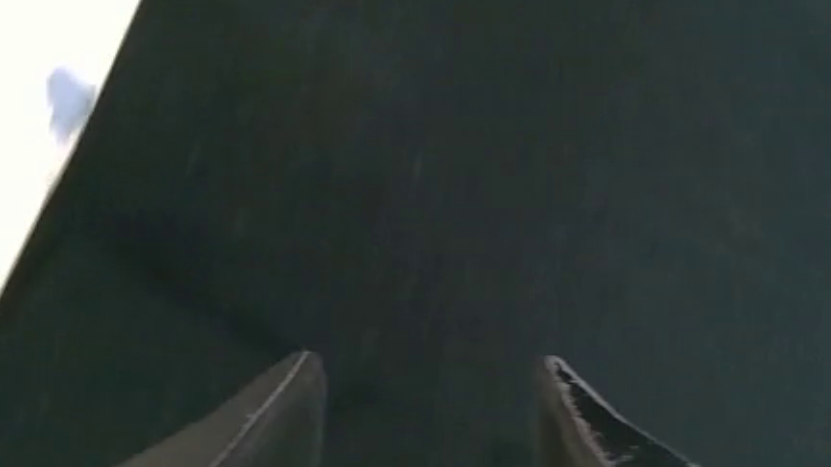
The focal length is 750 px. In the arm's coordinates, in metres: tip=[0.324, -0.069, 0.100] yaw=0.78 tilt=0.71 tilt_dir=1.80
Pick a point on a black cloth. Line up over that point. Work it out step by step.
Black cloth: pixel (506, 70)
Spot straight below the gripper: (313, 258)
Gap right in the image ≈ 0.064 m
Gap up in the image ≈ 0.055 m
Image right, in the arm's axes = (cos(yaw), sin(yaw)) = (cos(0.78), sin(0.78)) = (0.711, 0.703)
Image up, in the arm's axes = (-sin(yaw), cos(yaw)) = (-0.703, 0.711)
Move = gap right × image right + gap up × image up = 0.064 × (0.711, 0.703) + 0.055 × (-0.703, 0.711) = (0.007, 0.084) m
New position = tip + move = (0.324, -0.069) + (0.007, 0.084) = (0.331, 0.015) m
Length of the move = √(0.007² + 0.084²) = 0.084 m
Already lined up (within 0.02 m)? 0.084 ≥ 0.02, so no
